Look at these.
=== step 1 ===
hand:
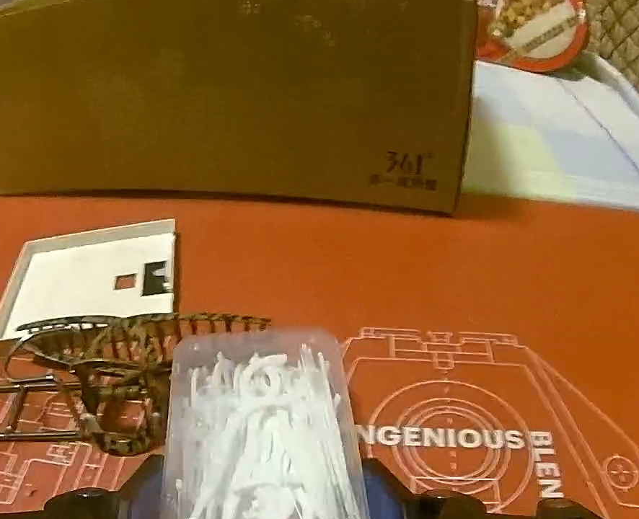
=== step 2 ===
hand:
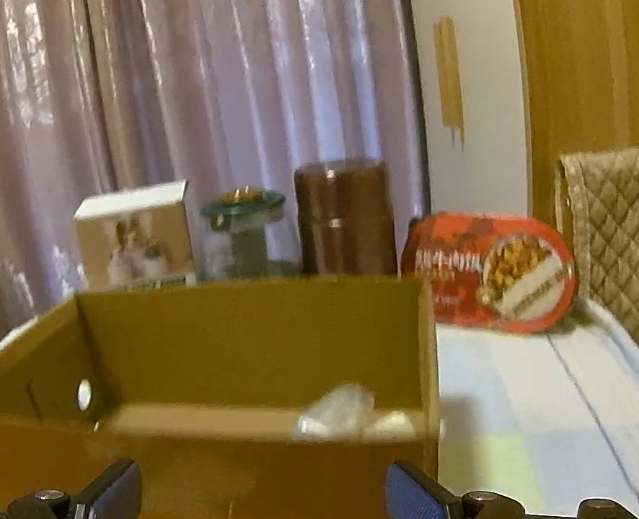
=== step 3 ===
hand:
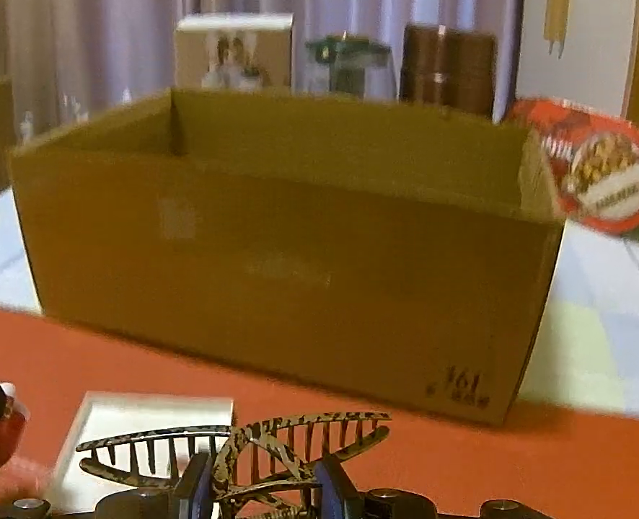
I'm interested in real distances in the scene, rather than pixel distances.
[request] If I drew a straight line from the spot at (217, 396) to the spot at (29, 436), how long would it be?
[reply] approx. 11.4 cm
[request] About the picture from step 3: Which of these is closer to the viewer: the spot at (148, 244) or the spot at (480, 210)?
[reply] the spot at (480, 210)
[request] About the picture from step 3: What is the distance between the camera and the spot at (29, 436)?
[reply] approx. 26.3 cm
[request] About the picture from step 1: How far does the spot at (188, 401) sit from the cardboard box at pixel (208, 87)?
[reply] approx. 19.0 cm
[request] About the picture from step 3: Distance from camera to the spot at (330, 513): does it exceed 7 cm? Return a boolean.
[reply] true
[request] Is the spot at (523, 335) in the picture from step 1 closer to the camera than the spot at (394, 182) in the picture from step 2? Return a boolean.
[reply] true
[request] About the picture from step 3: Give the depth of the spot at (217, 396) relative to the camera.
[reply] approx. 30.5 cm
